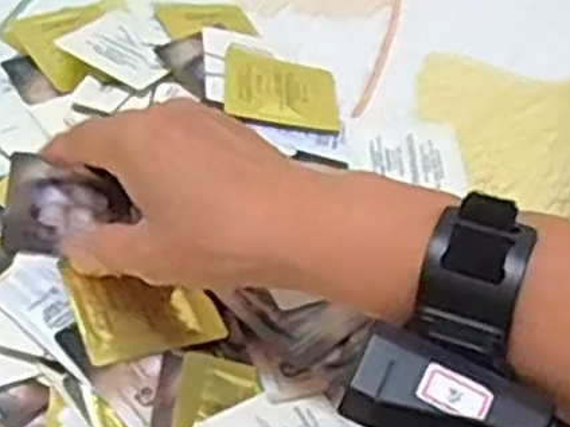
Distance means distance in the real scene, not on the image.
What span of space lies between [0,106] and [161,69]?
0.089 metres

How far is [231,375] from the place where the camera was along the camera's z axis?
17.28 inches

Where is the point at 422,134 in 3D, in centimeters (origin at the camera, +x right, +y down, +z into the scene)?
(7.7, -4.4, 54.0)

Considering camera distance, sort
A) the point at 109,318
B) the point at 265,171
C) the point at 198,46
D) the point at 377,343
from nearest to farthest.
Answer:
the point at 377,343 < the point at 265,171 < the point at 109,318 < the point at 198,46

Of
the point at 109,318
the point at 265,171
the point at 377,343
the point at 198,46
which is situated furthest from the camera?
the point at 198,46

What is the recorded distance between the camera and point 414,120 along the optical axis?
0.547 m

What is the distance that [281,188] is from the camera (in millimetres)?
379

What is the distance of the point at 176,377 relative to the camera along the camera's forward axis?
42.8 centimetres

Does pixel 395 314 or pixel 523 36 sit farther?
pixel 523 36

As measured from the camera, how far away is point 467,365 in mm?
341

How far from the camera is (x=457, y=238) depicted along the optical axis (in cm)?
35.4

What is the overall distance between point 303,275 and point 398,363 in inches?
2.11

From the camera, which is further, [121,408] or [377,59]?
[377,59]

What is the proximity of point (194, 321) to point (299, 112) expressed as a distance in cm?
14.6

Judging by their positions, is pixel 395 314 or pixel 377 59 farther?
pixel 377 59

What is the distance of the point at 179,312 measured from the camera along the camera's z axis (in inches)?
17.86

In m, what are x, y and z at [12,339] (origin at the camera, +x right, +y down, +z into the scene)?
(-0.118, 0.054, 0.425)

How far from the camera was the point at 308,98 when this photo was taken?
1.805 feet

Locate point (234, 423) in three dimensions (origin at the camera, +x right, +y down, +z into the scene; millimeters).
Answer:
(-22, 90, 421)

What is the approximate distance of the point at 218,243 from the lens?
0.380 meters

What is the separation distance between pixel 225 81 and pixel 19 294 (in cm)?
17.5

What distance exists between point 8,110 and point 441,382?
0.290 metres

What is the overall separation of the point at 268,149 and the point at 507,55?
0.777 ft
